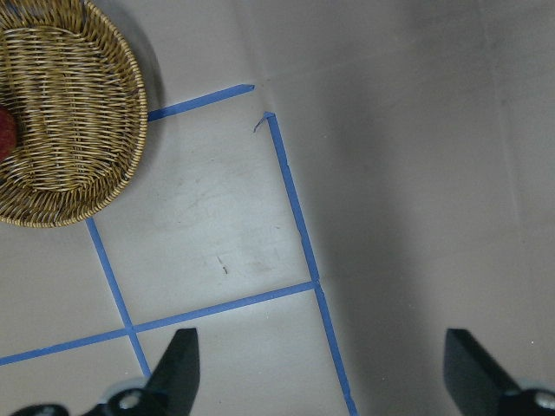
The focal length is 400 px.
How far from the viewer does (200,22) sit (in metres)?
0.421

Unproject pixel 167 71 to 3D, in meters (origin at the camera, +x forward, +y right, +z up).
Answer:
(0.431, -0.122, 0.146)

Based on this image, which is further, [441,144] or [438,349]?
[438,349]

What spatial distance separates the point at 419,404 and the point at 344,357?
0.113 m

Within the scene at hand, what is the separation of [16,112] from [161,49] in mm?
176

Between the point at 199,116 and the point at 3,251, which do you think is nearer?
the point at 199,116

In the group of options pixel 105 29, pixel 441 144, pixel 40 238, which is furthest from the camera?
pixel 40 238

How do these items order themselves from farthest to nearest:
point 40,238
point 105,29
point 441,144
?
point 40,238 > point 441,144 > point 105,29

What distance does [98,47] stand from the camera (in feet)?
1.371

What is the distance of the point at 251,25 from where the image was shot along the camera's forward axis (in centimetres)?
42.0

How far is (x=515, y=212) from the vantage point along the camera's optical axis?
44.8 cm

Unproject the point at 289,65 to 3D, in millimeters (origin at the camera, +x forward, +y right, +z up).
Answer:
(426, 8, 151)

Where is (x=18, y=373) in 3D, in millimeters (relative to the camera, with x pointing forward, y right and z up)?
(503, -332, -211)

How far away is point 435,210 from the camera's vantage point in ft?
1.475

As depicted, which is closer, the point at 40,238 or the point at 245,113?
the point at 245,113

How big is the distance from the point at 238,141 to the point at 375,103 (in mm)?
154

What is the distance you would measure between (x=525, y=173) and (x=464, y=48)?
152 mm

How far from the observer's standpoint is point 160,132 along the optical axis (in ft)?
1.453

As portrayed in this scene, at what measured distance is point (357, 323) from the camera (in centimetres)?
47.8

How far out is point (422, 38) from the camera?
1.368 ft

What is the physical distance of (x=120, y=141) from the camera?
440 mm

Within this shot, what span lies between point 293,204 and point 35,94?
30.6 cm

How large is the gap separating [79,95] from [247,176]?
201 mm
